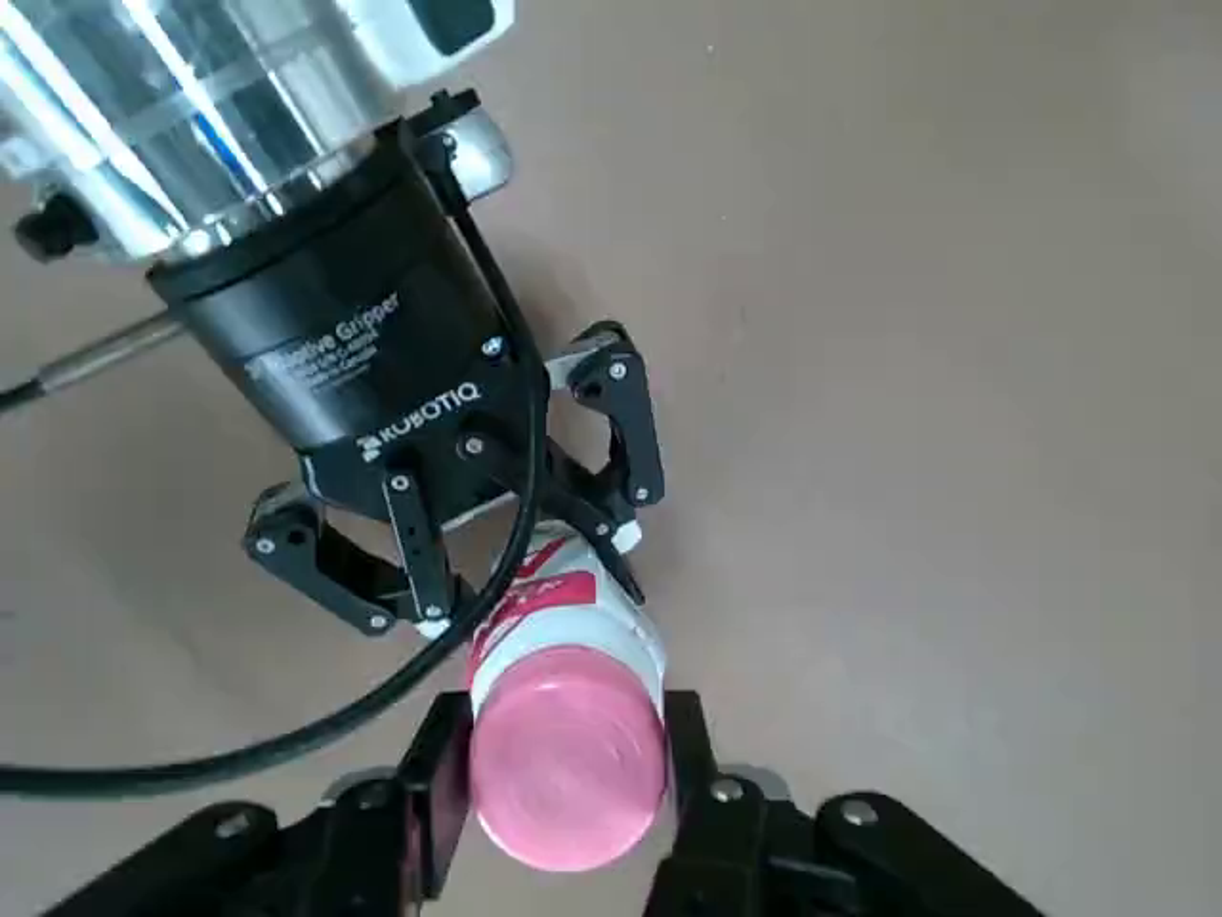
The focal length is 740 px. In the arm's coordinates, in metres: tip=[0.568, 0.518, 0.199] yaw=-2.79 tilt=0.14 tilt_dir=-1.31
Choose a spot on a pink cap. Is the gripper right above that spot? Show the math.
Pink cap: pixel (562, 755)
Where the gripper would land: (573, 720)
Error right in the image ≈ -0.001 m
Error up in the image ≈ 0.001 m
Image right, in the arm's axes = (cos(yaw), sin(yaw)) = (cos(-2.79), sin(-2.79)) = (-0.939, -0.344)
Image up, in the arm's axes = (-sin(yaw), cos(yaw)) = (0.344, -0.939)
Move = error right · image right + error up · image up = -0.001 · (-0.939, -0.344) + 0.001 · (0.344, -0.939) = (0.001, -0.001) m
Target = tip + move = (0.568, 0.518) + (0.001, -0.001) = (0.569, 0.517) m
Distance to move = √(0.001² + (-0.001)²) = 0.001 m
Lined up (within 0.02 m)? 0.001 < 0.02, so yes
